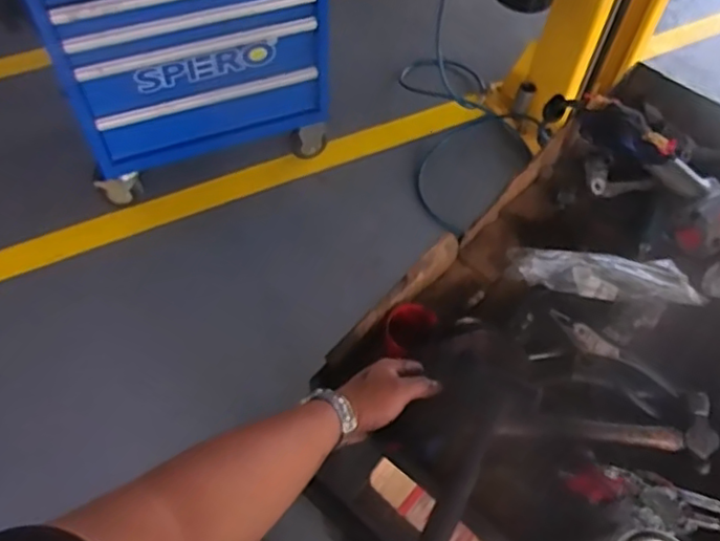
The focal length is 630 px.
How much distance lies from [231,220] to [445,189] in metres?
0.70

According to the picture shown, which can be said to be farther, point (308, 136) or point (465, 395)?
point (308, 136)

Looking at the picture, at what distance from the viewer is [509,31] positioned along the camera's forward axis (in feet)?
7.08

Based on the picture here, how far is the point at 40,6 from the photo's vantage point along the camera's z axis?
4.557ft

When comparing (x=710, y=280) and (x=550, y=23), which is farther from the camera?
(x=550, y=23)

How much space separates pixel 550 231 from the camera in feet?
2.99

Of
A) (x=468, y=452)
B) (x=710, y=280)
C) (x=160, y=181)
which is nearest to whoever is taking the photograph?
(x=468, y=452)

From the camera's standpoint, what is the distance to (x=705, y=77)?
2.37m

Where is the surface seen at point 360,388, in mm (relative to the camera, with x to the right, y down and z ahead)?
(1, 124, 657)

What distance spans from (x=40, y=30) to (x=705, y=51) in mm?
2300

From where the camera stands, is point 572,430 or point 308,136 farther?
point 308,136

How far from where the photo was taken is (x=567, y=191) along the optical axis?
0.94 m

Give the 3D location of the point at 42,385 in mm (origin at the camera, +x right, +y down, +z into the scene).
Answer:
(-966, 352, 1937)

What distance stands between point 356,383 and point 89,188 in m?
1.54

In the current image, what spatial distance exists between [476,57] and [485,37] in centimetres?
7.4

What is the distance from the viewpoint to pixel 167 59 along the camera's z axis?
5.254 feet

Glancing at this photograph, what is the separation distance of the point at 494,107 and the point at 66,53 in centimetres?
142.9

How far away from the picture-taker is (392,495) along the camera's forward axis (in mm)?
1430

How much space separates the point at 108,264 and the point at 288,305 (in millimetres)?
568

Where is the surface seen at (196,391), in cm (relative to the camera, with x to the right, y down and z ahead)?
(-53.1, 39.6, 206.1)

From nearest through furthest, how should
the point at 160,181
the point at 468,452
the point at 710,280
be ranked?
1. the point at 468,452
2. the point at 710,280
3. the point at 160,181

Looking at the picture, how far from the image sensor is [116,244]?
194.7cm

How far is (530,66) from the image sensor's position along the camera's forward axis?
2.05 m
